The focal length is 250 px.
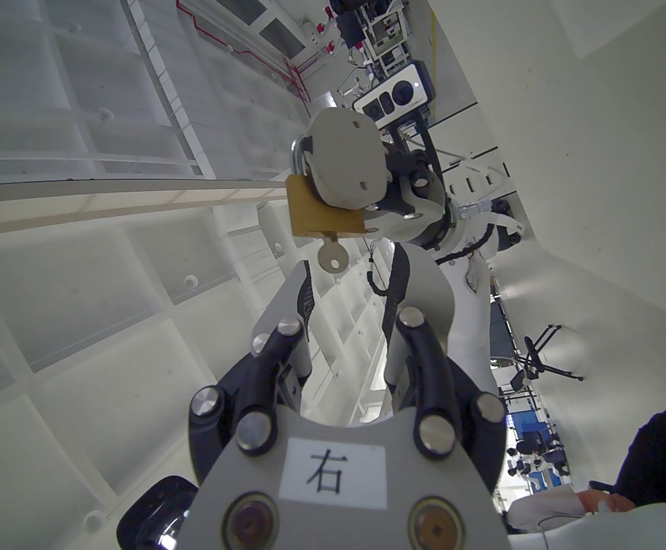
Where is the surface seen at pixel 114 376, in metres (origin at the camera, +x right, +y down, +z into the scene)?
(-2.288, 1.217, 2.388)

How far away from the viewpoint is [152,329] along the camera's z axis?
2777 mm

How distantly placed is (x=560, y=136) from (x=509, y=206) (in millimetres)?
2924

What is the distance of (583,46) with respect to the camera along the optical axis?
175mm

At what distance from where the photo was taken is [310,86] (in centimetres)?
652.7

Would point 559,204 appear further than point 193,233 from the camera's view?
No

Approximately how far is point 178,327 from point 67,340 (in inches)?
41.16

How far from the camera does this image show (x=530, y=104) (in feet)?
0.96

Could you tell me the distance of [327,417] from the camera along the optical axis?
4.02 metres

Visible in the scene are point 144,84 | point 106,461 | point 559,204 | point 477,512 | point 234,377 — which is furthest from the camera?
point 144,84

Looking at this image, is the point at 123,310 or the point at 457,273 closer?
the point at 457,273

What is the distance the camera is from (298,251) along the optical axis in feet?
15.78

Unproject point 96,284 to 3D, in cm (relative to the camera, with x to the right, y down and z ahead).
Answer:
(-251.2, 27.0, 245.5)

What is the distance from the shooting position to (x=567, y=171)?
281 mm

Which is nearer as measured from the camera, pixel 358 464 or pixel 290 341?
pixel 358 464

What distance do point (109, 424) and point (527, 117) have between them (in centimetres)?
363.2

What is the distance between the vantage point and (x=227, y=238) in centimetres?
373.0

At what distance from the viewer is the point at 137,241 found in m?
2.85

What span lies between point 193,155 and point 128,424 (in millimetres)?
3487

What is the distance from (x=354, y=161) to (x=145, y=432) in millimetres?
3628

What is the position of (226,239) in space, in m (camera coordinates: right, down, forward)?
(-1.640, -0.290, 3.725)

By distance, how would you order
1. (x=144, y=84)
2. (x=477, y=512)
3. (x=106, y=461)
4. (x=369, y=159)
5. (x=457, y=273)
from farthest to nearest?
(x=144, y=84) > (x=106, y=461) > (x=457, y=273) > (x=369, y=159) > (x=477, y=512)

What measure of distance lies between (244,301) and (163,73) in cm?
355.5
